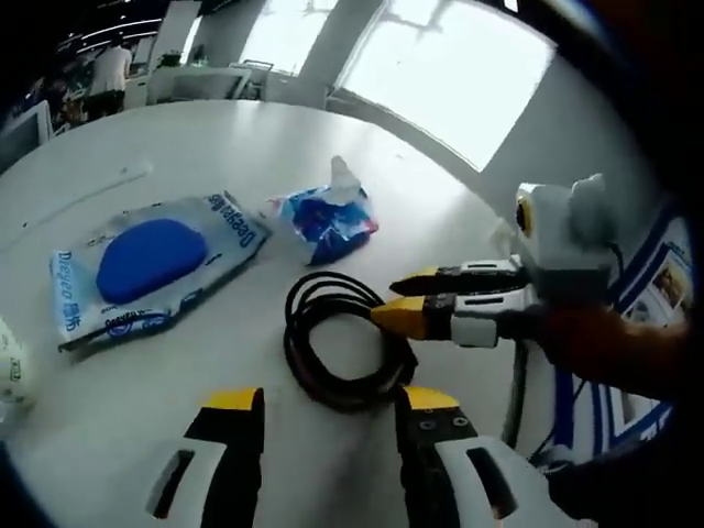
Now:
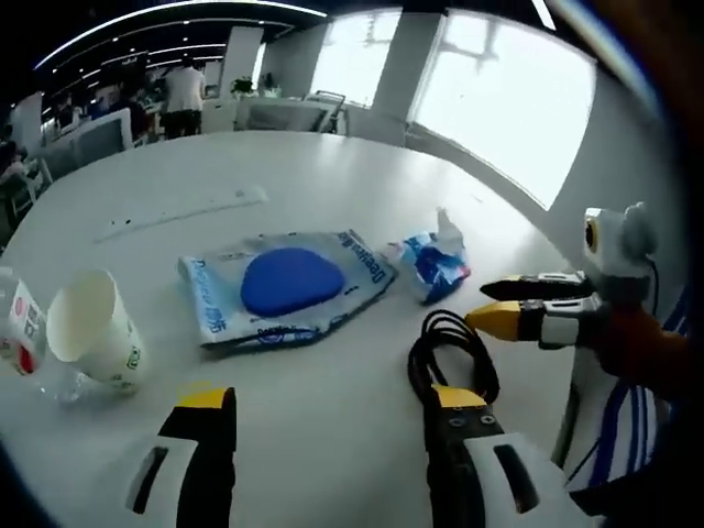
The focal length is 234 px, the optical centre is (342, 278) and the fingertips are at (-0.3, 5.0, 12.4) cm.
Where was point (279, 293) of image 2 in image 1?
[133, 274]
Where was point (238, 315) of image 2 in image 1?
[93, 307]
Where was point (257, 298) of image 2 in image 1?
[111, 285]
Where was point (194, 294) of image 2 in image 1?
[55, 291]
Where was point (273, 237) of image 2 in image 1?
[136, 211]
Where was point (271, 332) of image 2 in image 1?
[118, 322]
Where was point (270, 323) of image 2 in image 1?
[119, 312]
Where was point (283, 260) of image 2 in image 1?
[143, 235]
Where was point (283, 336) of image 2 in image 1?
[131, 325]
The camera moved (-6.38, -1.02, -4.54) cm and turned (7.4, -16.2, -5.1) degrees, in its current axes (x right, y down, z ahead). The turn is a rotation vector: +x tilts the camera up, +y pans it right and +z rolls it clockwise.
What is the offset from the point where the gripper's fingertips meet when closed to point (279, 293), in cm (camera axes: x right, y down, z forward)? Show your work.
Same point in image 1: (133, 274)
Lens distortion: too large to triangulate
Estimated depth ~ 21.3 cm
Right of the camera ~ -5.9 cm
Down from the camera ~ 1.4 cm
From the fingertips = (right, down, depth) - fingertips = (-5.9, 1.4, 21.3) - (-0.3, 5.0, 12.4) = (-5.6, -3.6, 8.9) cm
Between the fingers? no
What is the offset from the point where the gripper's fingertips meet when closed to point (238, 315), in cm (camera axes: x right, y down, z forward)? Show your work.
Same point in image 1: (93, 307)
Lens distortion: too large to triangulate
Estimated depth ~ 18.9 cm
Right of the camera ~ -9.1 cm
Down from the camera ~ 3.2 cm
From the fingertips = (right, down, depth) - fingertips = (-9.1, 3.2, 18.9) - (-0.3, 5.0, 12.4) = (-8.8, -1.8, 6.5) cm
Between the fingers? no
